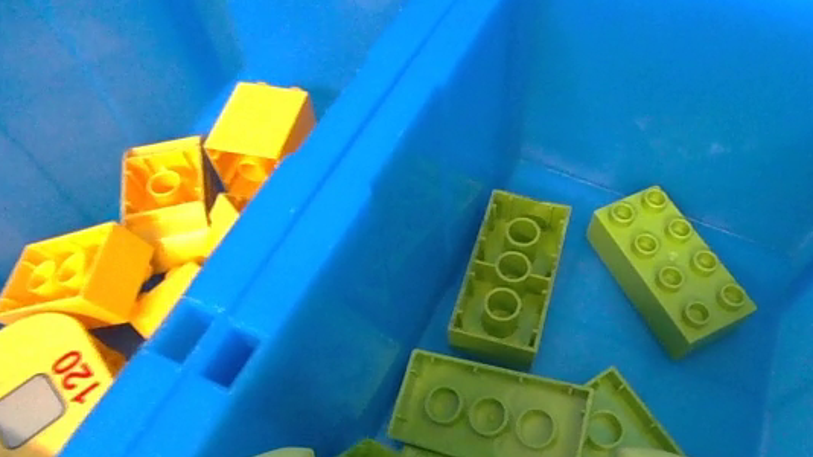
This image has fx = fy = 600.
**Question:** Could a parallel gripper set to 0.05m close around the green brick at [509, 279]? (Y/N)
**Answer:** Y.

**Question:** How far from the camera would you say the bin at [124, 2] is (m)? Just the number.
**Answer:** 0.232

**Question:** At what distance from the camera does the green brick at [509, 279] appear (m)? Just the number.
**Answer:** 0.216

